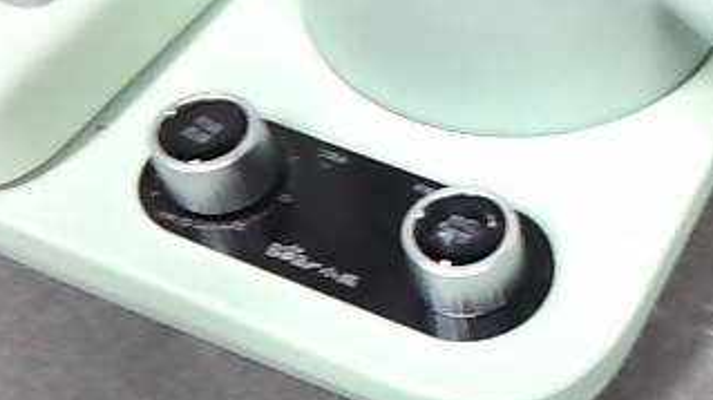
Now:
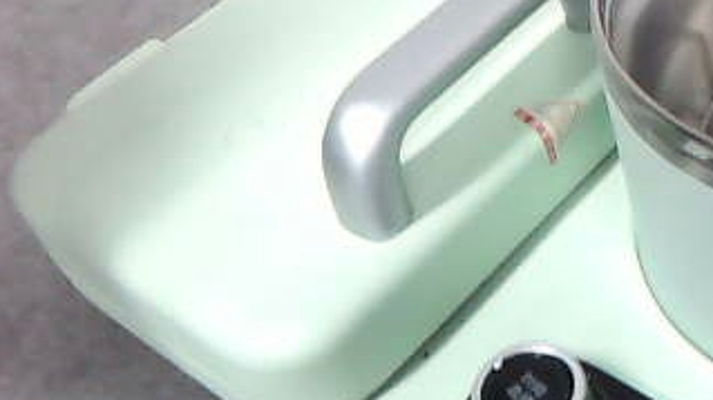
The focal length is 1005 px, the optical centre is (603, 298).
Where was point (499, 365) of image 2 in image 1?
[173, 112]
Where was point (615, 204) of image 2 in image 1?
out of view
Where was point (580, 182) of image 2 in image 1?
out of view
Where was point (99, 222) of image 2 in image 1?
out of view
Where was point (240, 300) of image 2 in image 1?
out of view
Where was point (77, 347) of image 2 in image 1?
out of view
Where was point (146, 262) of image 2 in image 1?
out of view
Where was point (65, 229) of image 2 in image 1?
out of view
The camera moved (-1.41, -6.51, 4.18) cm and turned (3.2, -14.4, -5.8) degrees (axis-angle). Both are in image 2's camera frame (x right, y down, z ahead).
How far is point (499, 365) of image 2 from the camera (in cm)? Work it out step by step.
Match in image 1: (173, 112)
Lens distortion: small
Corrected for the turn = (173, 112) rotated by (-3.2, 14.4, 5.8) degrees = (466, 153)
Shift in y = 153 - 365 = -212 px
Pixels from centre = 153 - 298 = -145 px
Depth = (focal length * move down - pixels from centre * move ahead) / shift = (1005 * (-6.51) - (-145) * 4.18) / (-212) = (-6542.55 - (-606.1)) / (-212) = -5936.45 / (-212) = 28.0 cm
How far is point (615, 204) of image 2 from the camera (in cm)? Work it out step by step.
Match in image 1: out of view, so can't triangulate
Estimated depth ≈ 34.3 cm
